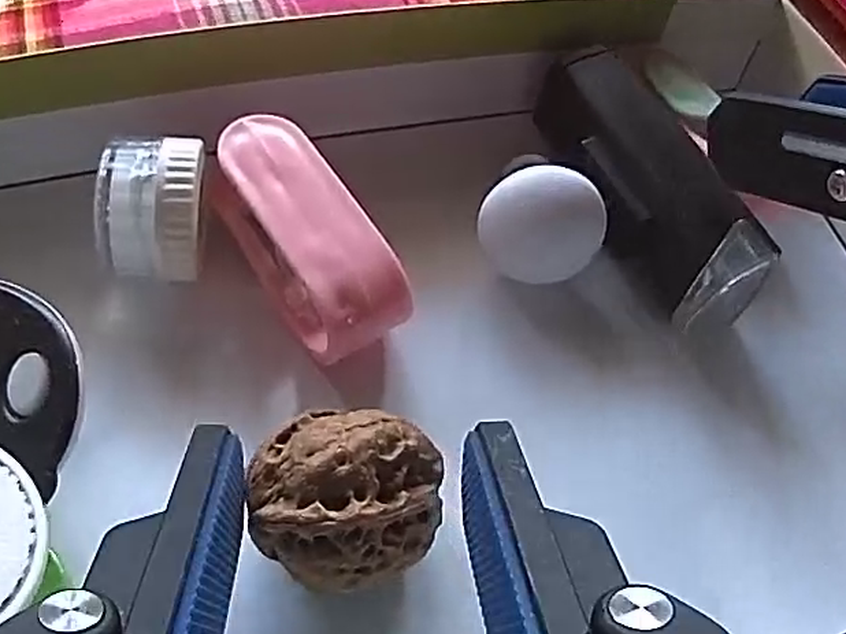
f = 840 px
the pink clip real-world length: 0.049 m
